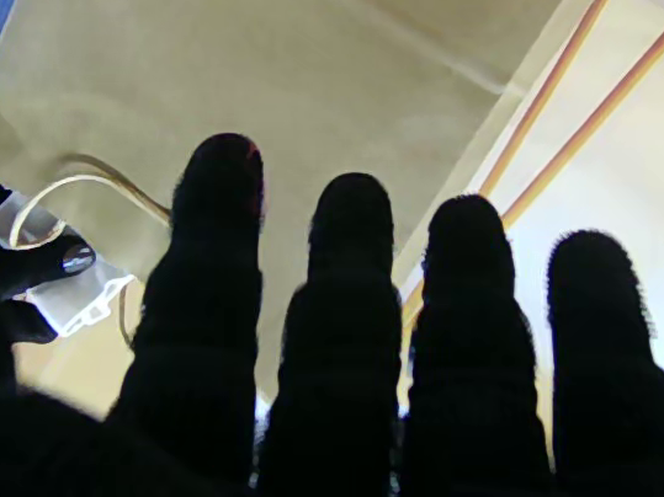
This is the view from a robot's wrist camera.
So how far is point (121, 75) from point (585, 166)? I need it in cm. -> It comes to 47.8 cm.
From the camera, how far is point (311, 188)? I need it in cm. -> About 25.2 cm from the camera.
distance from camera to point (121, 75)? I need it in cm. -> Estimated at 27.4 cm.
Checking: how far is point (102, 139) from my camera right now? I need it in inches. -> 11.1 in, roughly.
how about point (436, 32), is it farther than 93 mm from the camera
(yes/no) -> yes
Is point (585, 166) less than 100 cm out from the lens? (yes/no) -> yes
